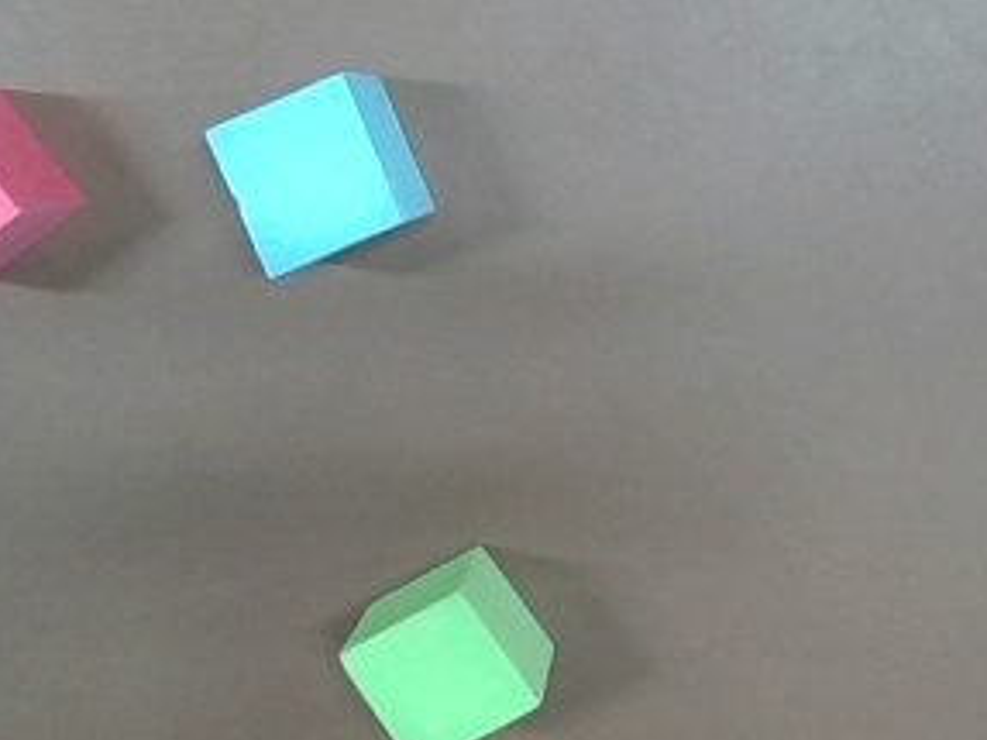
I need the image direction: is the light blue block at pixel [318, 170] up or down from the green block at pixel [448, 655] in this shot?
Answer:
up
Is the light blue block at pixel [318, 170] under 87 millimeters wide? (Y/N)
Answer:
Y
Which way must the light blue block at pixel [318, 170] move to be centred horizontally in the photo, right or left?
Answer:
right
